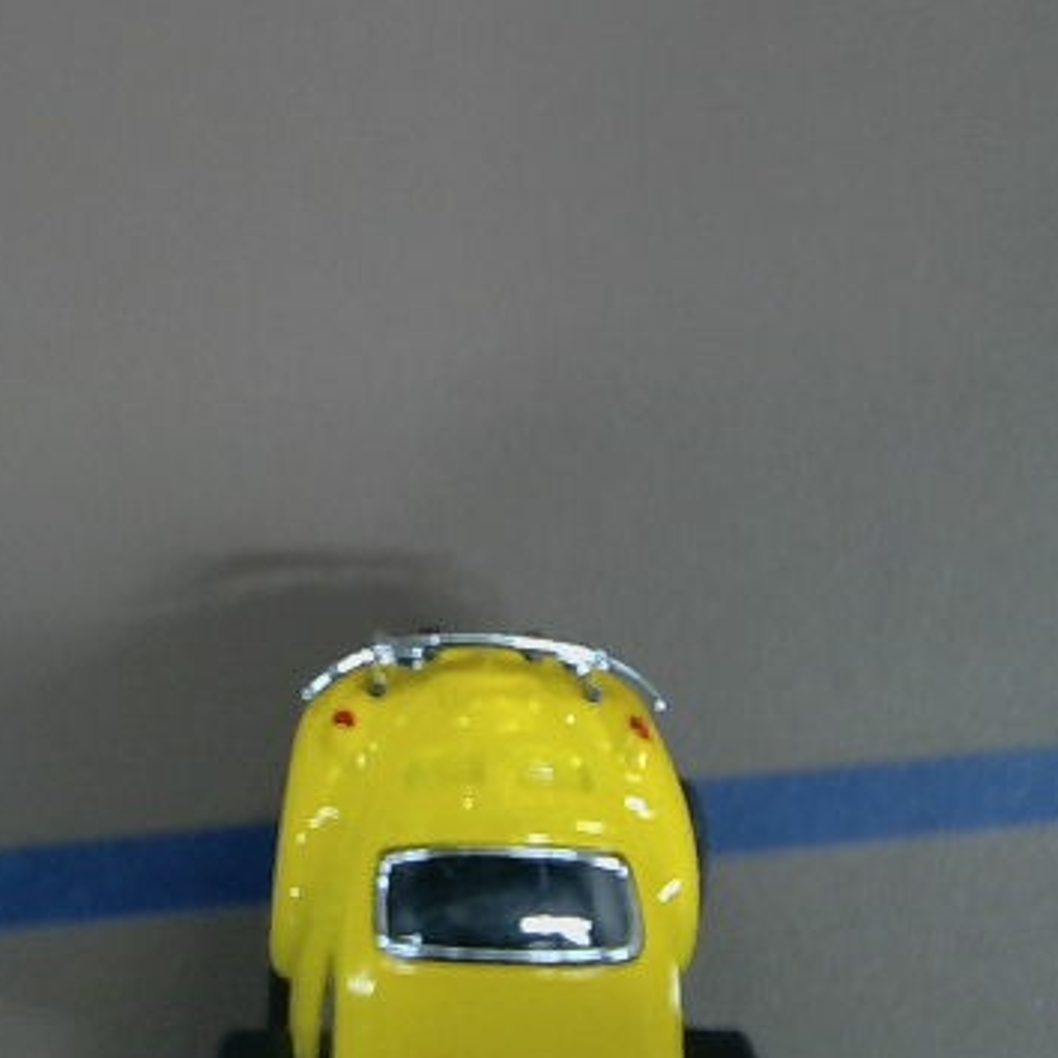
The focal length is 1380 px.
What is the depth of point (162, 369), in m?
0.183
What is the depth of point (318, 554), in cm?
18.2
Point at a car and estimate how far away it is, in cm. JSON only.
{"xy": [485, 907], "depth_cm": 12.1}
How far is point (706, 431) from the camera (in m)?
0.187
